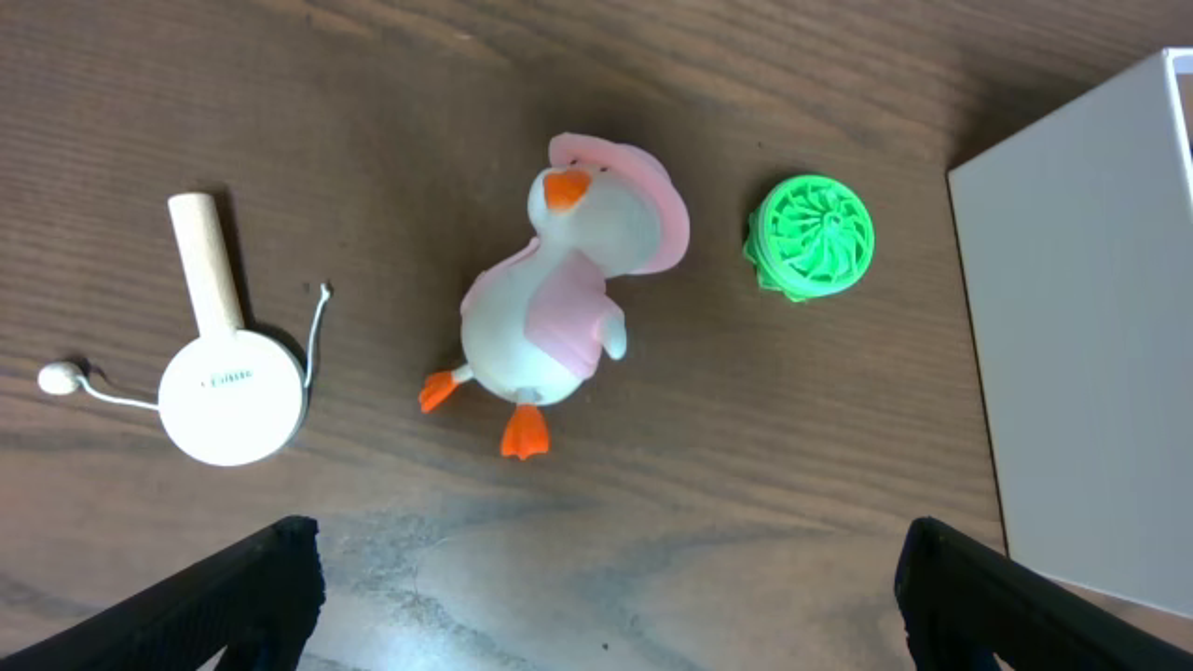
Taking the camera as the origin, where is the duck toy? Express it as x, y, z in centimeters along x right, y down, z forward. -> (-2.0, -0.7, 20.6)
Tell me the coordinates of the pink hat in the camera's frame of reference, where the axes are x right, y down, z forward, in centimeters. -> (-1.1, -7.0, 22.4)
Estimate the camera-relative 3D coordinates of the green disc. Units: centimeters. Axes: x right, y down, z forward. -> (8.7, -3.9, 25.2)
